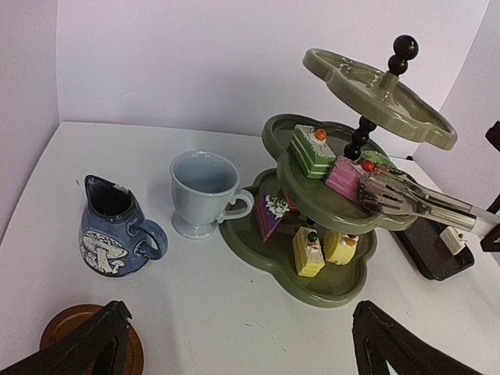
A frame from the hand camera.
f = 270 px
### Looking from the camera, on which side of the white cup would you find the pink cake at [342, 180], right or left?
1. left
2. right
2.

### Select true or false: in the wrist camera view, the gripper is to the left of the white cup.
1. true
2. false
2.

